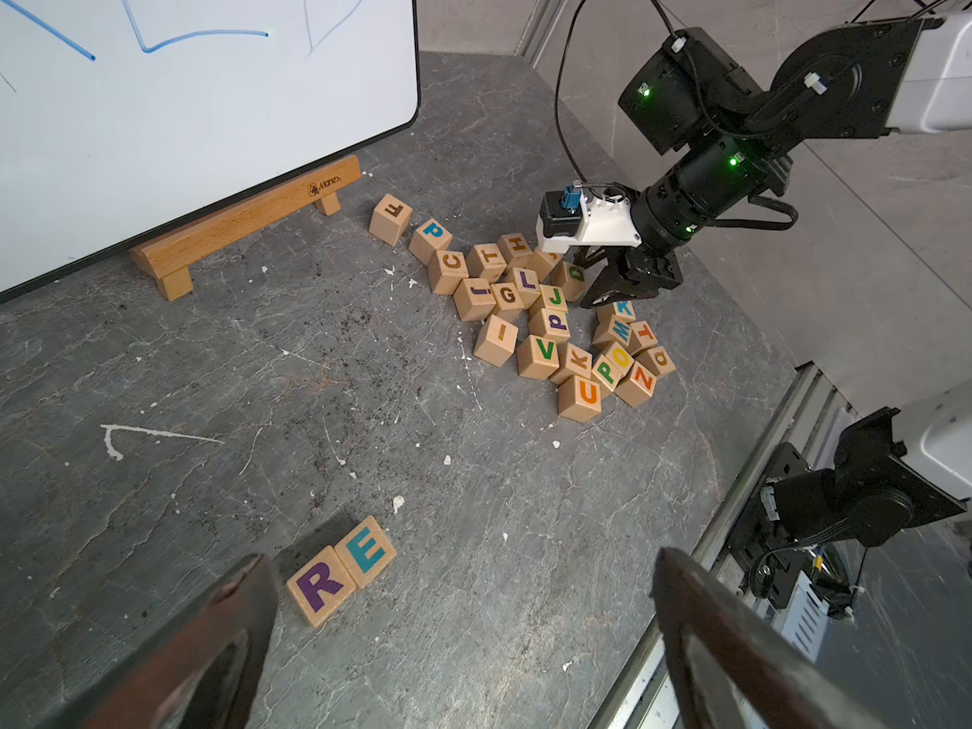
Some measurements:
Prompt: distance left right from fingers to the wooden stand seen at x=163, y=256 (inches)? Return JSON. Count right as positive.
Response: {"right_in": -7.7}

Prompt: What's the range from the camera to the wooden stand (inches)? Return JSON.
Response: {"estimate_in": 10.5}

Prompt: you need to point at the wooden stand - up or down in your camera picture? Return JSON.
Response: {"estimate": "up"}

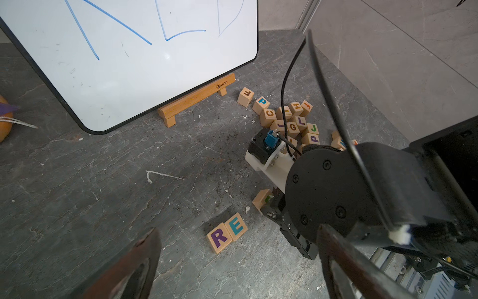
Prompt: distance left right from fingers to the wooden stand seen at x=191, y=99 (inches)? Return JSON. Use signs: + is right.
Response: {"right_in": -3.7}

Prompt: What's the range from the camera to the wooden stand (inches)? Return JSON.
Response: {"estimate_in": 13.2}

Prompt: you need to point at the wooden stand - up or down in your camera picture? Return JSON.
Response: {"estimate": "up"}

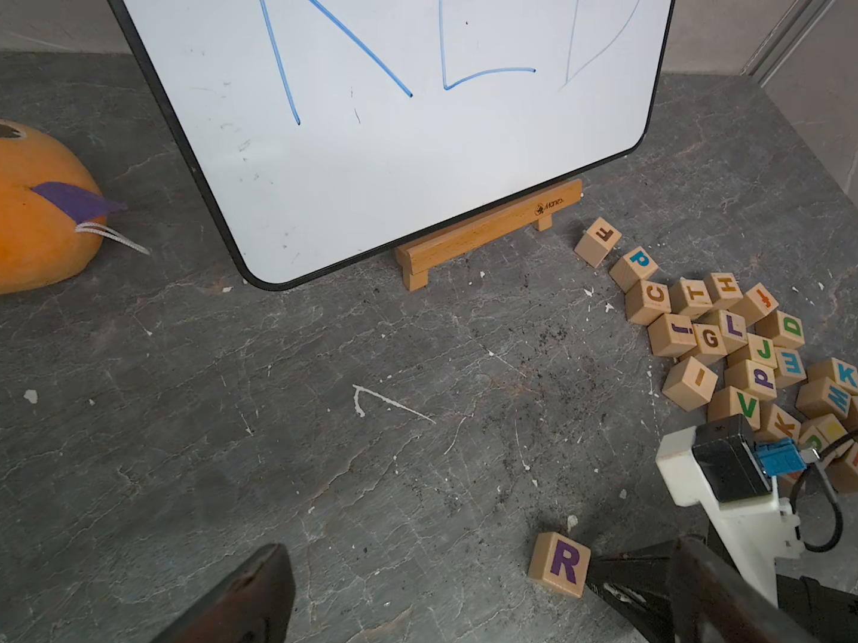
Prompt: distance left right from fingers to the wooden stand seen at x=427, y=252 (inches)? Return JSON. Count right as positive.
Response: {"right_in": -1.6}

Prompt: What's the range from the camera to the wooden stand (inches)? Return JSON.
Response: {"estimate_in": 12.3}

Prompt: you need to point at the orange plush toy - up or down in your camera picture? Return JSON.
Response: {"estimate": "up"}

